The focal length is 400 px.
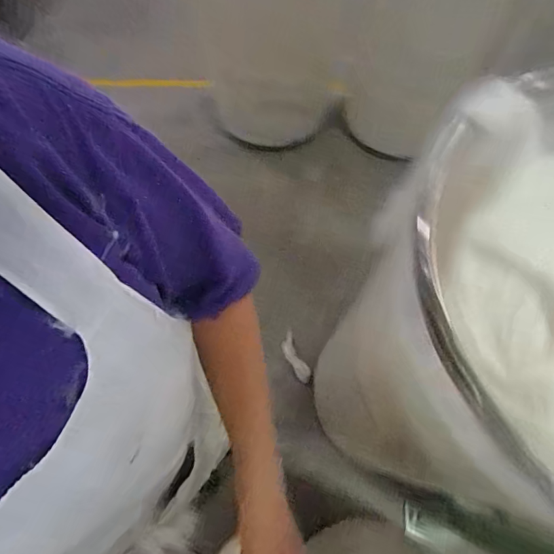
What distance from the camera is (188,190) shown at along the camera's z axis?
0.282 meters

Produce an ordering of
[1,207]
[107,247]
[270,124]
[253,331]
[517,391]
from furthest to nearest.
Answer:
1. [270,124]
2. [517,391]
3. [253,331]
4. [107,247]
5. [1,207]

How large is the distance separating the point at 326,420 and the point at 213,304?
41.91 inches

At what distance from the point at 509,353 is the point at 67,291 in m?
0.437

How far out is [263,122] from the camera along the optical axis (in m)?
1.586

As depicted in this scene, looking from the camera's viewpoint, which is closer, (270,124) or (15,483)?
(15,483)

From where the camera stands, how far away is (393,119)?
55.47 inches

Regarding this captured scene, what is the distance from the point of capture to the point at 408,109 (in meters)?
1.386

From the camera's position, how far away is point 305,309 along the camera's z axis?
138.4cm

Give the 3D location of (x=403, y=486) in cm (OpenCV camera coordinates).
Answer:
(37.4, 62.2, 118.0)

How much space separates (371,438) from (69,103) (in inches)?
48.90

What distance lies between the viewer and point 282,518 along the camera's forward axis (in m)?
0.341

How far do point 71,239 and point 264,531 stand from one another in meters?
0.281

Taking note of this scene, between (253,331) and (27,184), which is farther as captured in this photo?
(253,331)

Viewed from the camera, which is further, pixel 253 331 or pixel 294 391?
pixel 294 391

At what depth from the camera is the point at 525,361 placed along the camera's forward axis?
438mm

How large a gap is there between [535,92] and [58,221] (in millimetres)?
508

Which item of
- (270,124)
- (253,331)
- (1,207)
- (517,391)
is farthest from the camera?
(270,124)

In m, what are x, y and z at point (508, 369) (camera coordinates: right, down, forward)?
(0.253, 0.101, 0.435)

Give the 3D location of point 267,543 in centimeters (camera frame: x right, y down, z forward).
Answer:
(-0.8, 21.9, 32.8)

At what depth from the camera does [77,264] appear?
212 mm

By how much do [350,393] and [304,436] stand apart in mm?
212

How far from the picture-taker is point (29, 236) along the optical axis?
7.61 inches
